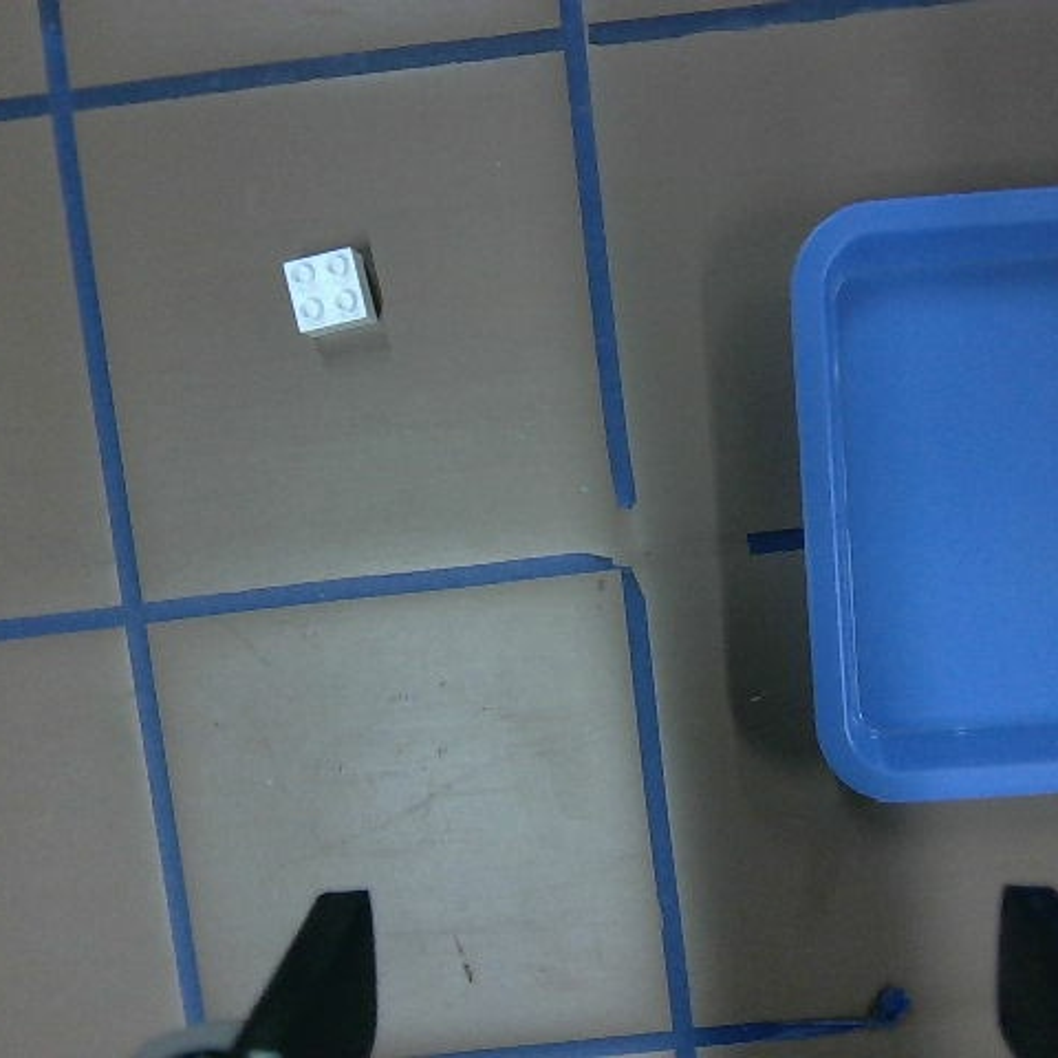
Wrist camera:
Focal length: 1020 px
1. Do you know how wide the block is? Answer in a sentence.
Side to side, the width of the block is about 0.036 metres.
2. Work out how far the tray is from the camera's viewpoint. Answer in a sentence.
The tray appears at a camera distance of 0.462 metres.
